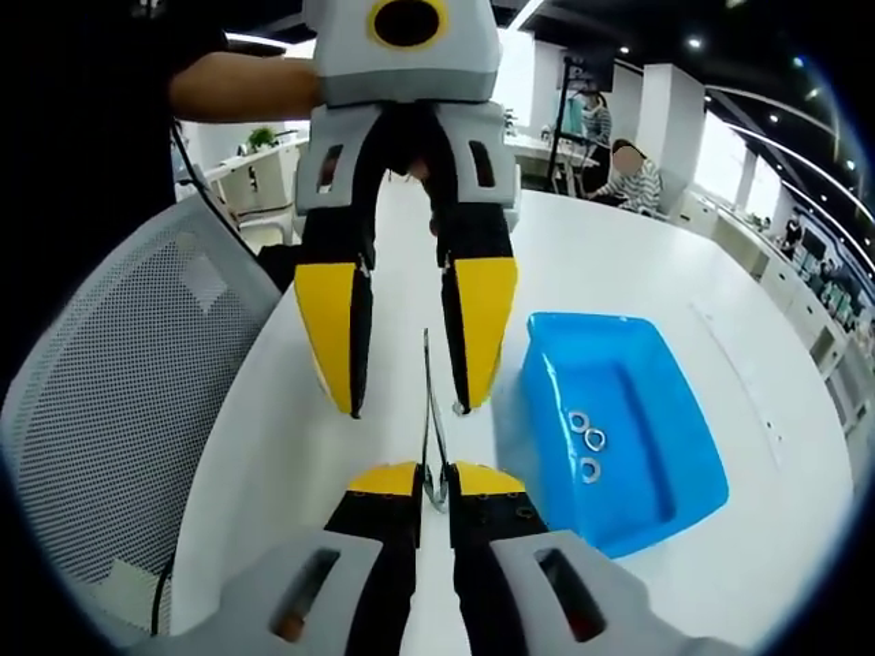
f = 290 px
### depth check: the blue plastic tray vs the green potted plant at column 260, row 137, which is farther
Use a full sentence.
Depth comparison of the blue plastic tray and the green potted plant at column 260, row 137: the farther is the green potted plant.

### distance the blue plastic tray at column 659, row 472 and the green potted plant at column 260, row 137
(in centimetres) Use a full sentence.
In the real scene, the blue plastic tray at column 659, row 472 and the green potted plant at column 260, row 137 are separated by 407.8 cm, point to point.

